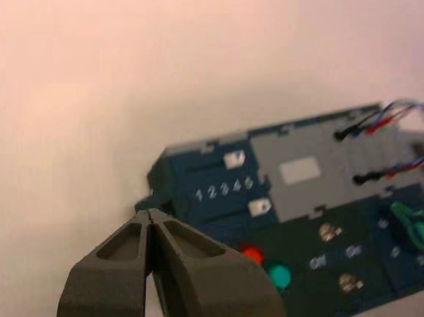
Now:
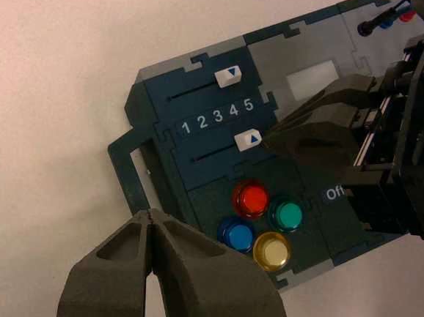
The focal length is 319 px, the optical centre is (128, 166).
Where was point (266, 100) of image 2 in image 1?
[262, 182]
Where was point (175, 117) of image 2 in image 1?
[191, 186]
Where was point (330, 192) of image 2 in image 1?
[314, 260]
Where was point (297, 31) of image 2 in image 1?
[287, 131]
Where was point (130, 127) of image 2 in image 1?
[151, 192]
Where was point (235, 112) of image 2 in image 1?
[238, 188]
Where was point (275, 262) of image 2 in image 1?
hidden
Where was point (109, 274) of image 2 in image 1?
on the gripper
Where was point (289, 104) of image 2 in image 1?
[280, 186]
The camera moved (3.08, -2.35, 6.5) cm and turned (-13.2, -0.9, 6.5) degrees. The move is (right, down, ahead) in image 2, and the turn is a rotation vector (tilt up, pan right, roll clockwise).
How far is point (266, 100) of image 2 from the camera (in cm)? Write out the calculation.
Same point in image 1: (262, 182)
Lens distortion: small
Corrected for the turn = (262, 182) rotated by (13.2, 0.9, -6.5) degrees = (268, 92)
Disparity in y = 92 − 100 = -8 px, too small to triangulate
Estimated depth ≈ 28.0 cm
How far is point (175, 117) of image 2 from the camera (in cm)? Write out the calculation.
Same point in image 1: (191, 186)
Lens distortion: small
Corrected for the turn = (191, 186) rotated by (13.2, 0.9, -6.5) degrees = (195, 104)
Disparity in x = 195 − 175 = 20 px
Pixels from centre = 195 − 128 = 67 px
Depth = (focal length × move right − pixels from centre × move ahead) / disparity = (319 × 3.08 − 67 × 6.5) / 20 = (982.52 − 435.5) / 20 = 547.02 / 20 = 27.4 cm
